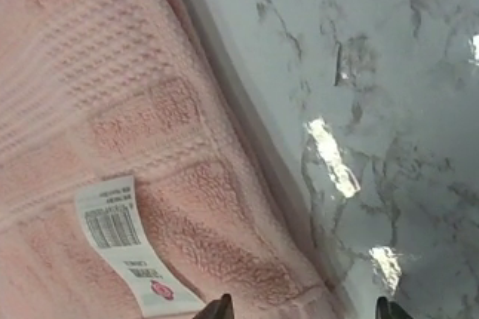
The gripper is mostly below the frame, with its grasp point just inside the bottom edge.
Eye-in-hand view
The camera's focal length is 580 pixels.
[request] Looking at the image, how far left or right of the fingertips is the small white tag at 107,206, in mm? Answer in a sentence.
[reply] The side offset from the fingertips to the small white tag at 107,206 works out to 61 millimetres left.
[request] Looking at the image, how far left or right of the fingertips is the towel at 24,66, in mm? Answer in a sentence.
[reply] The side offset from the fingertips to the towel at 24,66 works out to 86 millimetres left.
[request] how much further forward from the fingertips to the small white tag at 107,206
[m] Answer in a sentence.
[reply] The gripper's remaining advance to be level with the small white tag at 107,206 is 0.042 metres.
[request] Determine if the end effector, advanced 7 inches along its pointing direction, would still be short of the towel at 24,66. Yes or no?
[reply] no
